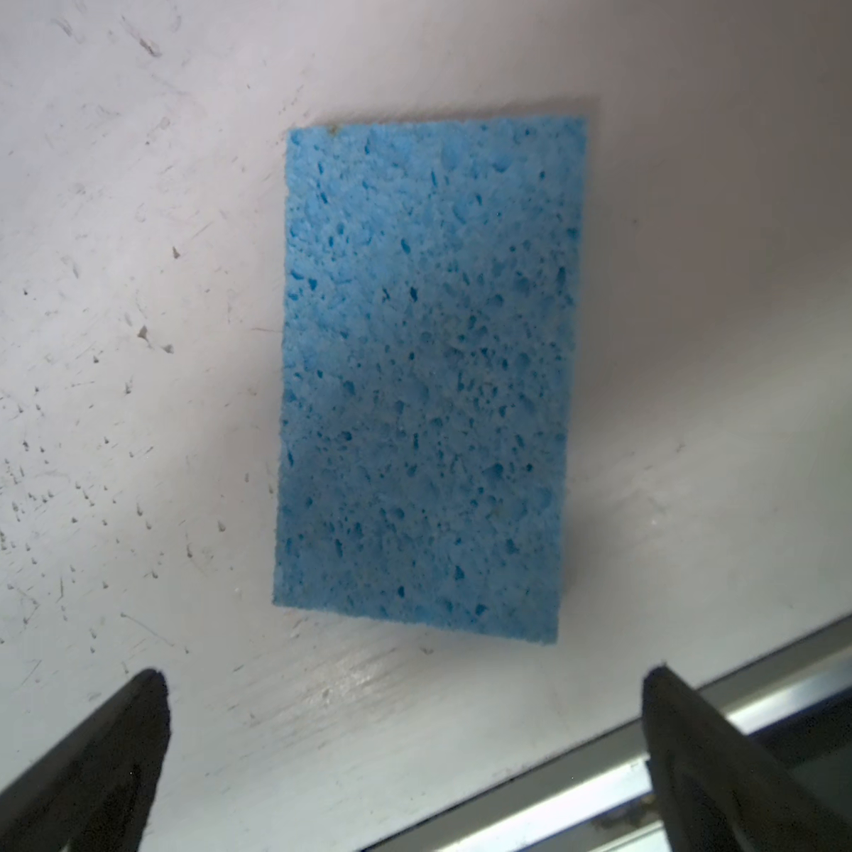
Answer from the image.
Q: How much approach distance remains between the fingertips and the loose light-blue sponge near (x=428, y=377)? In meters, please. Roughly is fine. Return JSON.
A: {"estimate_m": 0.05}
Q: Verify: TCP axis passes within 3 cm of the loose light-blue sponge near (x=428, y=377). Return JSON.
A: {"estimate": false}
